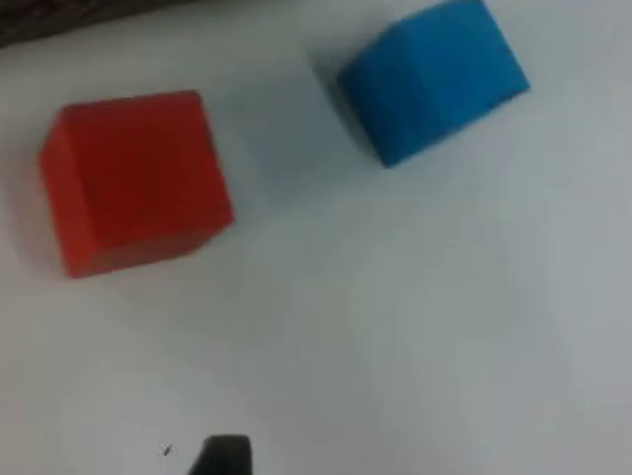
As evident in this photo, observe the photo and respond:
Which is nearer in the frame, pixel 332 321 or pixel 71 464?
pixel 71 464

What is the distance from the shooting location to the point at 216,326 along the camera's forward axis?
0.328 metres

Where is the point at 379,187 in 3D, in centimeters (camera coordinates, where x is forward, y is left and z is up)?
(38.0, -2.8, 2.2)

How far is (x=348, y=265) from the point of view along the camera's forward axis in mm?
362

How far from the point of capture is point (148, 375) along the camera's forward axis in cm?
31.1

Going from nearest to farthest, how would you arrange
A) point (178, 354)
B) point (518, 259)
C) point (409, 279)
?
1. point (178, 354)
2. point (409, 279)
3. point (518, 259)

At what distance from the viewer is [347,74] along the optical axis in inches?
14.93

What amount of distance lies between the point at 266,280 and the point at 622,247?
0.194 metres

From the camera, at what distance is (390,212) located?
1.241 ft

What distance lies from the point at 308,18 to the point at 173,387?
178 millimetres

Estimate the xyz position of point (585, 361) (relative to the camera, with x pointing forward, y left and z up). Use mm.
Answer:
(402, -124, -57)

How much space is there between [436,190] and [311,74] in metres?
0.077

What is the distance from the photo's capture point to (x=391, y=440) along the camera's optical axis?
34.7cm

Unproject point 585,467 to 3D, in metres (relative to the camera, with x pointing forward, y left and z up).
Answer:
(0.385, -0.119, -0.102)

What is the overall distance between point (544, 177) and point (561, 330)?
75 millimetres

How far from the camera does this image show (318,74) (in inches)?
15.04

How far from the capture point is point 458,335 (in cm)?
37.6

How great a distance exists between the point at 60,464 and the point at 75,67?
0.151 meters

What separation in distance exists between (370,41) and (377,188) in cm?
7.2

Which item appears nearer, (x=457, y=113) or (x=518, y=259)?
(x=457, y=113)

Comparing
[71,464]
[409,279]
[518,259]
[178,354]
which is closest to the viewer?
[71,464]

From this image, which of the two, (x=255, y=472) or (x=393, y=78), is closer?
(x=255, y=472)

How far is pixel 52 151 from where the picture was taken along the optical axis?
29.4 cm
